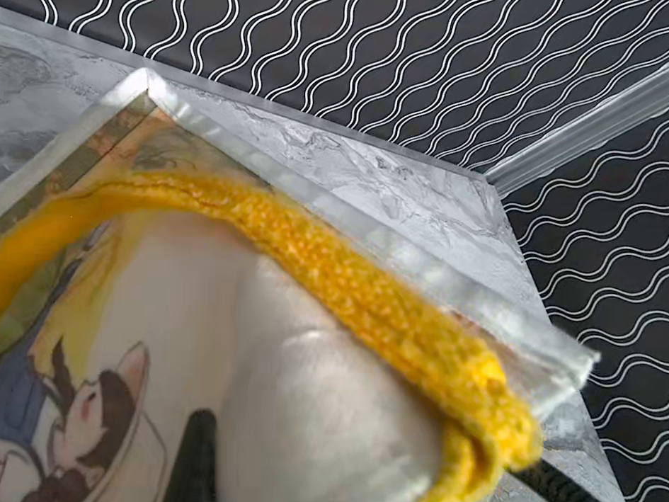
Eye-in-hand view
The spot at (645,211) appears at a camera distance of 0.75 m.
The depth of the spot at (350,432) is 0.08 m.
From the viewpoint of this photo, the spot at (204,428) is 0.08 m away.
As the crow flies, the spot at (229,56) to the spot at (196,86) is 0.05 m.
